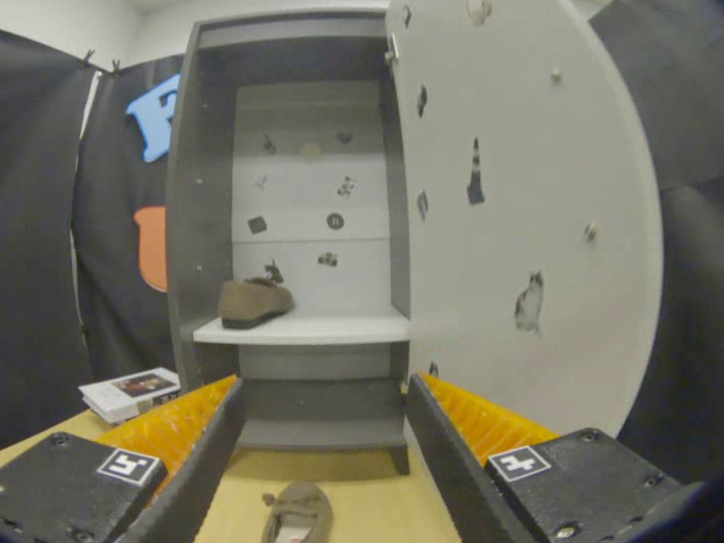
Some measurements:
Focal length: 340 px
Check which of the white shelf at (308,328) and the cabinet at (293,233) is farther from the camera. cabinet
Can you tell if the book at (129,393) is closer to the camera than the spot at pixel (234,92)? Yes
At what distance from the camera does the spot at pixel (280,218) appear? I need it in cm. 68.8
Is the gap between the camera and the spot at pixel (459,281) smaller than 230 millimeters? No
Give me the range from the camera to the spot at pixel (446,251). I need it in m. 0.347
